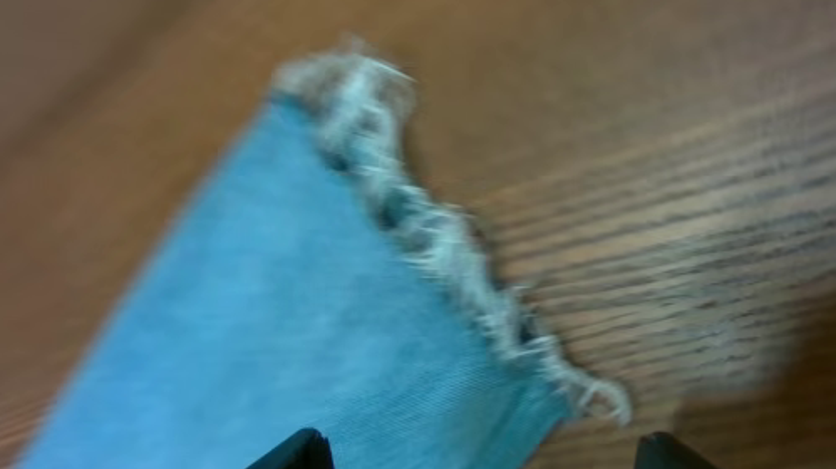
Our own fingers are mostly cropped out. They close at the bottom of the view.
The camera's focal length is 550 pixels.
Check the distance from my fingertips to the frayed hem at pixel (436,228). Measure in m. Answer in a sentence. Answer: Measured from the fingertips, the frayed hem at pixel (436,228) is 0.080 metres away.
